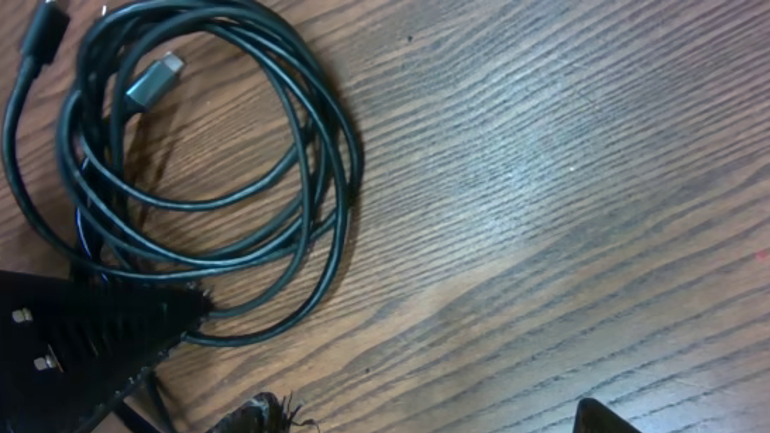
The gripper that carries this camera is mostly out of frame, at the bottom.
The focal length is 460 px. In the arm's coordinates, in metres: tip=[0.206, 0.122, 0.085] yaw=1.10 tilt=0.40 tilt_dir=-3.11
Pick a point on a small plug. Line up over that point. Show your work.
Small plug: pixel (155, 82)
Where the gripper would land: (484, 319)
Error right in the image ≈ -0.146 m
Error up in the image ≈ 0.101 m
Image right, in the arm's axes = (cos(yaw), sin(yaw)) = (cos(1.10), sin(1.10)) = (0.454, 0.891)
Image up, in the arm's axes = (-sin(yaw), cos(yaw)) = (-0.891, 0.454)
Move = error right × image right + error up × image up = -0.146 × (0.454, 0.891) + 0.101 × (-0.891, 0.454) = (-0.156, -0.084) m
Goal = tip + move = (0.206, 0.122) + (-0.156, -0.084) = (0.050, 0.038) m
Distance to move = √((-0.156)² + (-0.084)²) = 0.177 m
Lined up before the move (within 0.02 m)? 0.177 ≥ 0.02, so no
